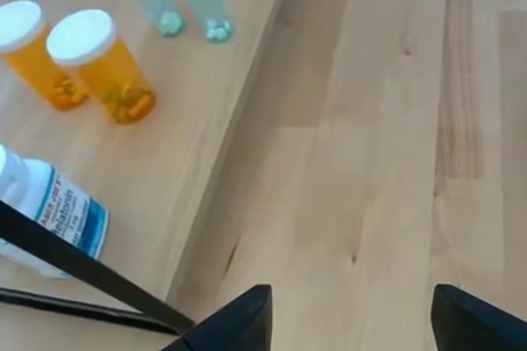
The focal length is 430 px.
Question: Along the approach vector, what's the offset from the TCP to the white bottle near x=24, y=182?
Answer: 11.5 centimetres

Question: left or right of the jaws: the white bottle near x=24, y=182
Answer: Left

